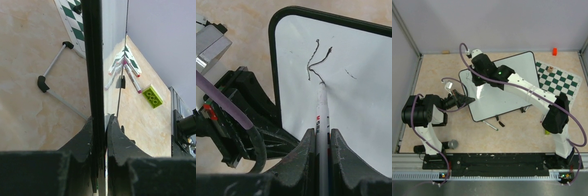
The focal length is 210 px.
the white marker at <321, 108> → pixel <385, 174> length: 130 millimetres
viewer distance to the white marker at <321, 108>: 152 millimetres
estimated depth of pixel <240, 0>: 430 millimetres
